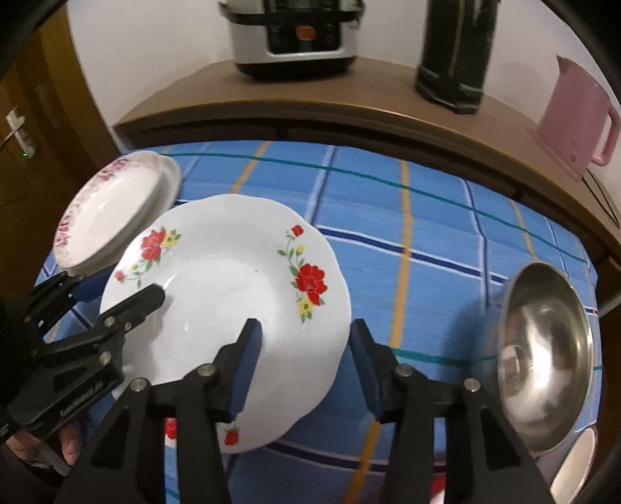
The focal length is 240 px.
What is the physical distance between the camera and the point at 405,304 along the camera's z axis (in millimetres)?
151

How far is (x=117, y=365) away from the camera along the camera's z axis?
0.271 feet

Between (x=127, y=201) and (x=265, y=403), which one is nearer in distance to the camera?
(x=265, y=403)

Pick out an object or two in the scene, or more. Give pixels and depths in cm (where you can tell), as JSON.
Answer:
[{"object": "blue checked cloth", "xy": [427, 233], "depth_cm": 17.8}, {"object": "white dish", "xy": [575, 465]}, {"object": "steel bowl", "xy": [543, 357]}]

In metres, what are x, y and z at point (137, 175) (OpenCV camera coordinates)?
(-0.212, -0.115, 0.232)

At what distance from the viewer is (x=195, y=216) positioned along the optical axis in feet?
0.53

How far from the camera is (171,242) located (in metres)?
0.16

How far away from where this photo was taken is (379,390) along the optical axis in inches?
2.81

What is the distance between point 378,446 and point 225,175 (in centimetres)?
26.4

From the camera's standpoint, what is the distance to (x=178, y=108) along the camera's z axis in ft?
0.87

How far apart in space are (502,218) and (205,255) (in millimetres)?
292

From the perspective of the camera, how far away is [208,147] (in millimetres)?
261

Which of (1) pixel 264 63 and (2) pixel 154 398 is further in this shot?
(1) pixel 264 63

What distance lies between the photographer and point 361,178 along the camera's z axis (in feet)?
0.69

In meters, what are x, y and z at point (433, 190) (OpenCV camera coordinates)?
(0.131, -0.075, 0.205)

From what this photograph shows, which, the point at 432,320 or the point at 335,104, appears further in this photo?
the point at 335,104

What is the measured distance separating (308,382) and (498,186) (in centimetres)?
32.4

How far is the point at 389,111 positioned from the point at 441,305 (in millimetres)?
211
